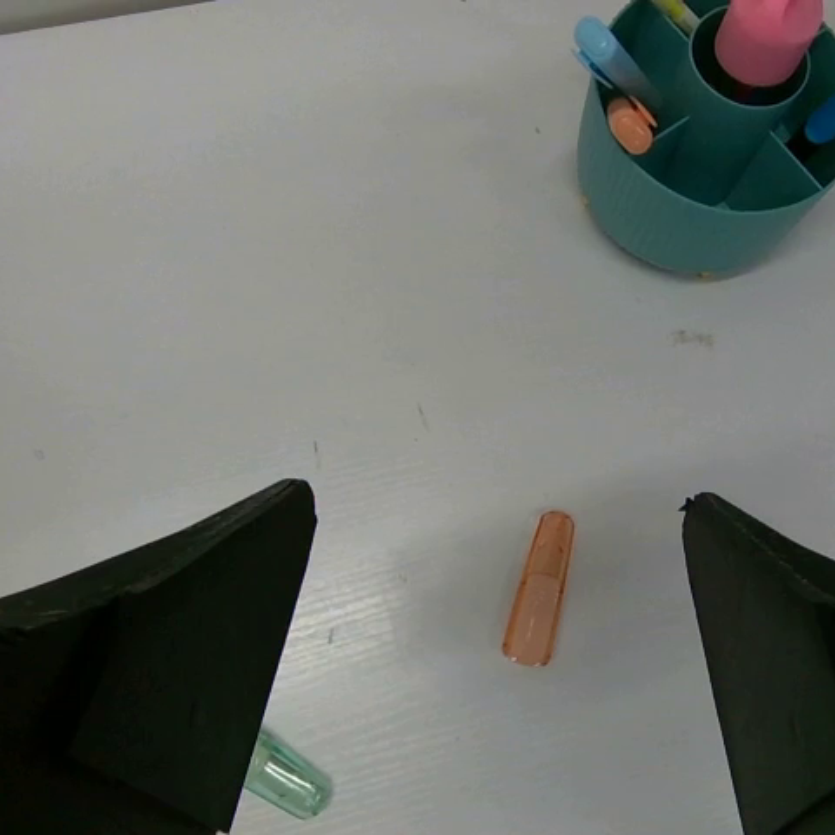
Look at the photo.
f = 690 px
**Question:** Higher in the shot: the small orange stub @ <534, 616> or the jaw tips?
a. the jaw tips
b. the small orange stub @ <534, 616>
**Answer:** a

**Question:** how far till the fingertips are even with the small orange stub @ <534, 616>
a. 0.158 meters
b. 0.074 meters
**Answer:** b

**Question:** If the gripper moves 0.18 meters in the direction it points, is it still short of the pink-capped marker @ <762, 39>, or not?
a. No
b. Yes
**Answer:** b

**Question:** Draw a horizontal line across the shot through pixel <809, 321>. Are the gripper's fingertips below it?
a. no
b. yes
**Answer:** b

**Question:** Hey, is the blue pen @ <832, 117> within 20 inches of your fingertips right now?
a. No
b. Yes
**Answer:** b

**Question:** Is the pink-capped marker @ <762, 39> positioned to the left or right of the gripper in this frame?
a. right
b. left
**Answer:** a

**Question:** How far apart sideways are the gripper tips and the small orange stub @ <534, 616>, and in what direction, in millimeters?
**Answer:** 12 millimeters to the right

